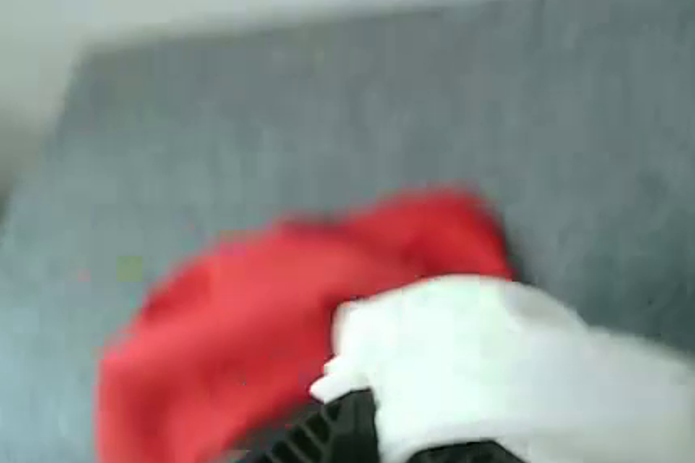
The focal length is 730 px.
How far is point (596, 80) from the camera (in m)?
0.388
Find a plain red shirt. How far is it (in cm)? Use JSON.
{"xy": [258, 321], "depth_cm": 28.9}
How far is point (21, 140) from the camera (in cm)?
72.7
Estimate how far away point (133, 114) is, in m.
0.504
